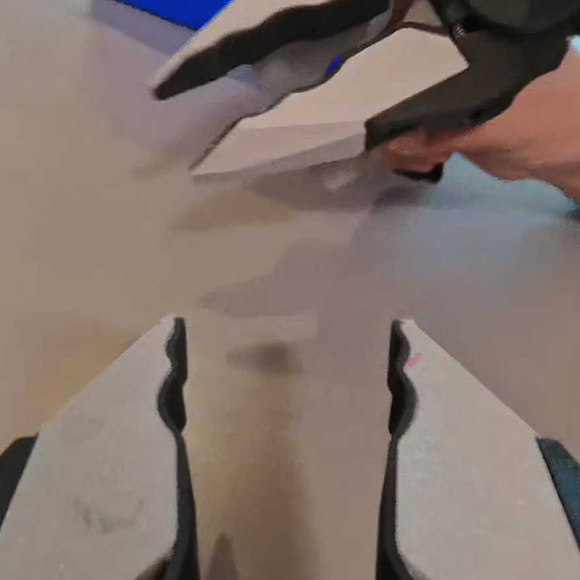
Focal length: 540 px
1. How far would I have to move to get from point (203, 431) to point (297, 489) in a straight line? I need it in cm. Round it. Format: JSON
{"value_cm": 5}
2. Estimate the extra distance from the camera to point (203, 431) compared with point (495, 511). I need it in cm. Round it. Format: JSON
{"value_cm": 14}
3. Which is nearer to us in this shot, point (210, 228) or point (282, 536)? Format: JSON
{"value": "point (282, 536)"}
